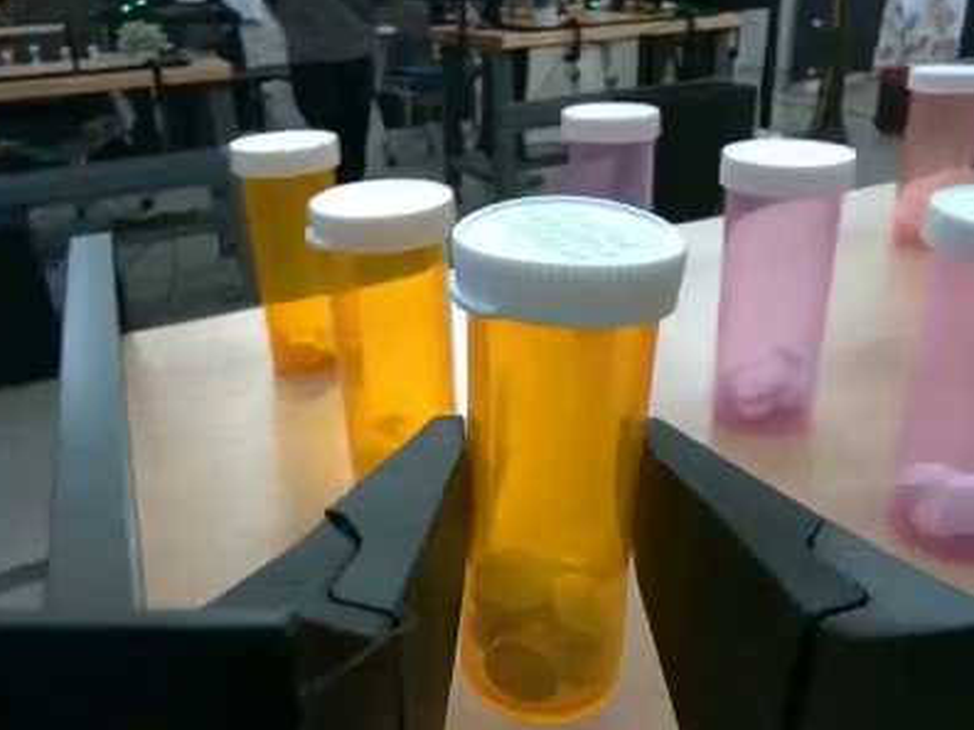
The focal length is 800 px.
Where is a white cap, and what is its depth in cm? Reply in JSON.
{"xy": [566, 261], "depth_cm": 8.2}
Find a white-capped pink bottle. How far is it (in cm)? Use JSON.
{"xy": [785, 175], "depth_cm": 14.9}
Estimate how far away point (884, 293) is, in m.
0.234
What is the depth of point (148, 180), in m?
2.558
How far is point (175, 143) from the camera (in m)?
2.791
